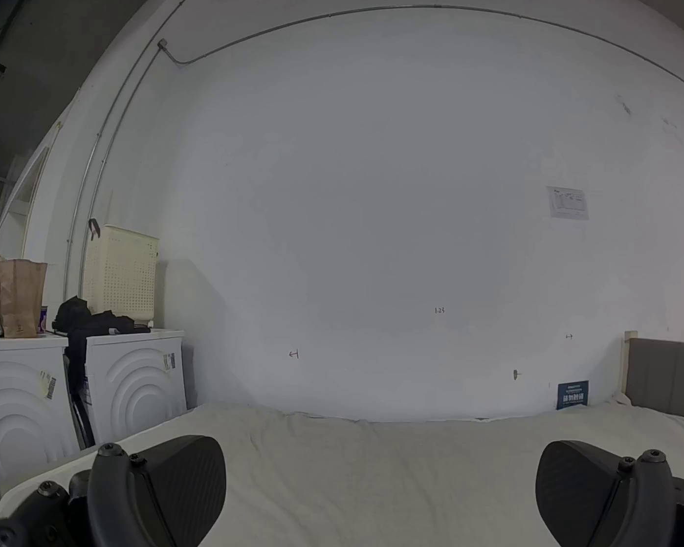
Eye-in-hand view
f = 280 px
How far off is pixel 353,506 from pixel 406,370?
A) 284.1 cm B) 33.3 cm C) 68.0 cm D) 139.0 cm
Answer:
C
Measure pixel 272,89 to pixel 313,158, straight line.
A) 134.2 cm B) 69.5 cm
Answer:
B
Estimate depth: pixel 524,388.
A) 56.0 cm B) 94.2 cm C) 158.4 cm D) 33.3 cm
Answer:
B
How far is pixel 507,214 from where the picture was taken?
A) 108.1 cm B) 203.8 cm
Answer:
A
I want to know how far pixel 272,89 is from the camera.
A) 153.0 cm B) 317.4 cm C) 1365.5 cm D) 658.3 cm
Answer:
A
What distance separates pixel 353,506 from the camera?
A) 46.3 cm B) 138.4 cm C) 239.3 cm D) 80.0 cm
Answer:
A
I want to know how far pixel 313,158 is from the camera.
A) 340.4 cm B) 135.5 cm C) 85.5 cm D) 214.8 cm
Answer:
B
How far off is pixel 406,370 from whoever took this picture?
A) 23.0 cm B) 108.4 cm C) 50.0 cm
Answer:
B
